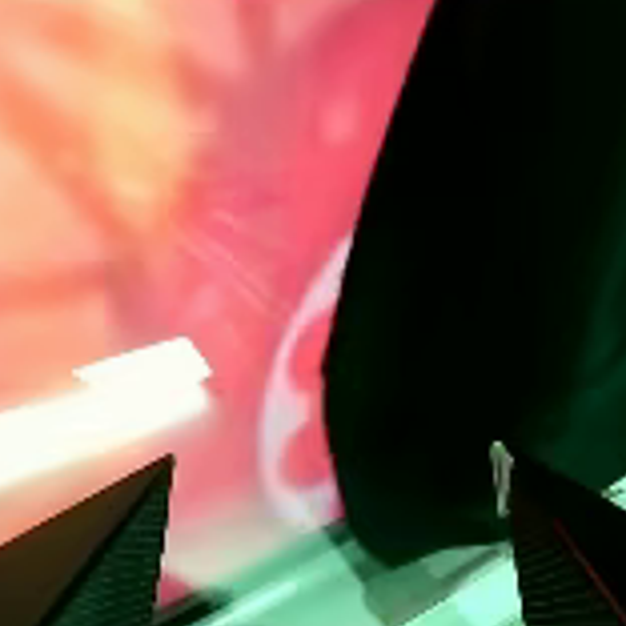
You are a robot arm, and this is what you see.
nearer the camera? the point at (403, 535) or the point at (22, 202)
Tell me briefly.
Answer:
The point at (22, 202), I think.
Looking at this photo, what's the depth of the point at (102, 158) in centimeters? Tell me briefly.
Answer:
I'd say 15.0 cm.
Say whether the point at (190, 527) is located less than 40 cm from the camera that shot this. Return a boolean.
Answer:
true
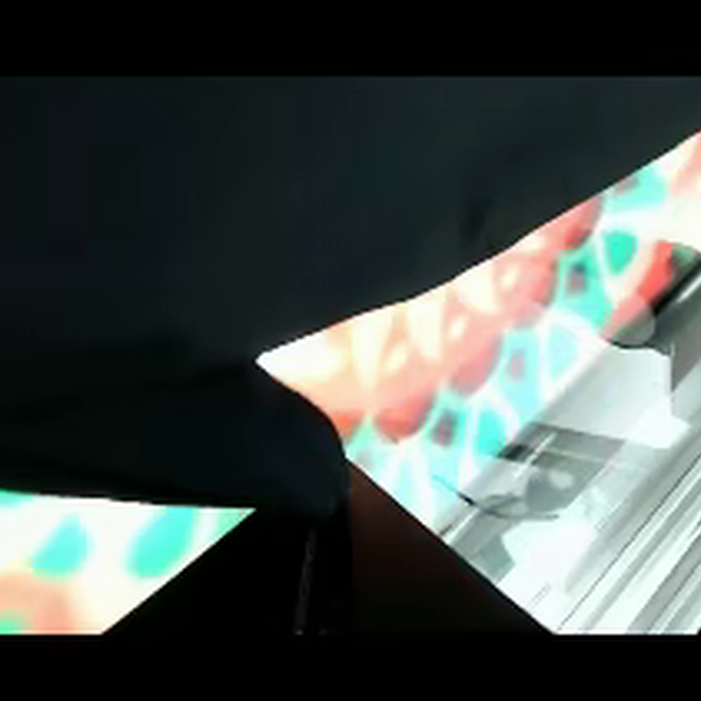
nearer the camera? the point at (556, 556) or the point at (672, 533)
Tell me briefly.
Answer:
The point at (556, 556), I think.
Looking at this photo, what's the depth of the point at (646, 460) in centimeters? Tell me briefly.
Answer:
I'd say 39.7 cm.
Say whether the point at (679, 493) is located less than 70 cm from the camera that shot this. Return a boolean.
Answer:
true
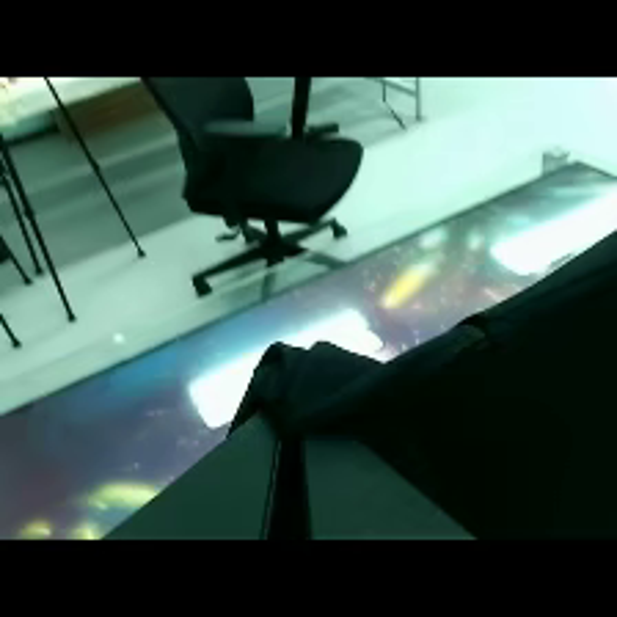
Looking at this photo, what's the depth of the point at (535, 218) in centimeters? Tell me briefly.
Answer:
I'd say 122.9 cm.
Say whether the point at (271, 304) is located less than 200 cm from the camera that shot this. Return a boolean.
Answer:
true
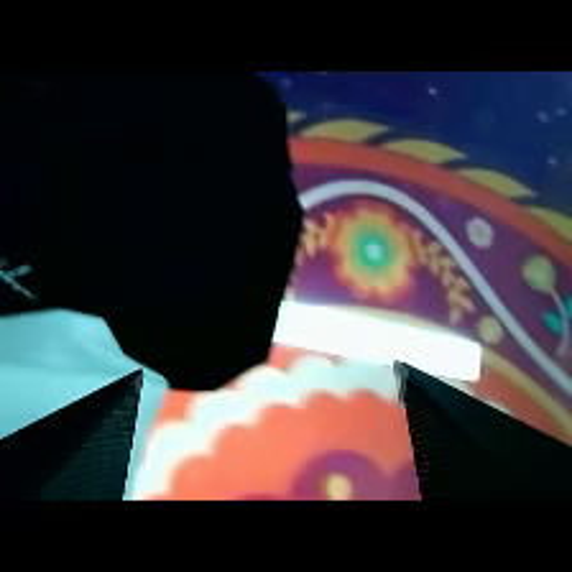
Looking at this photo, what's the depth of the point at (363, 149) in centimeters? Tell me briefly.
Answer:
I'd say 41.5 cm.
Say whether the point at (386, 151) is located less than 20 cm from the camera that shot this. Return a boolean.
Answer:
false
